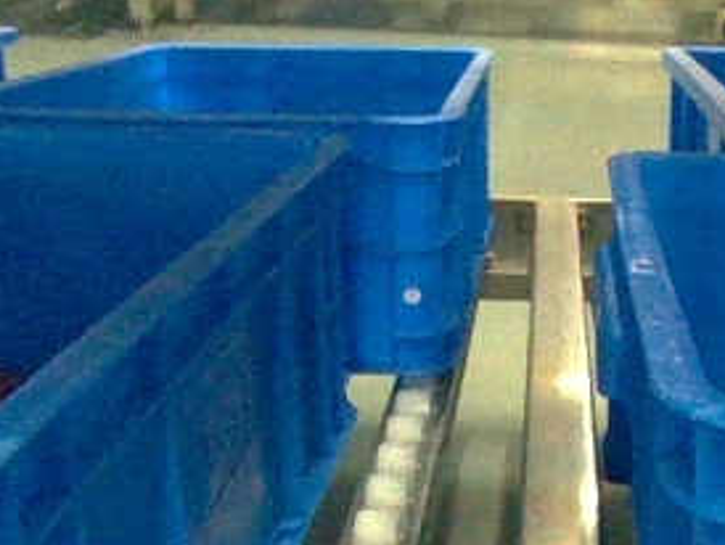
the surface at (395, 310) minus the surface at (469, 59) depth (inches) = -13.3
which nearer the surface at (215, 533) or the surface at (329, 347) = surface at (215, 533)
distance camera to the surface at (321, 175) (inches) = 20.5
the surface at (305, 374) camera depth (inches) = 21.5
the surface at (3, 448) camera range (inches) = 9.7
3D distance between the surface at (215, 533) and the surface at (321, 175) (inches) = 7.3
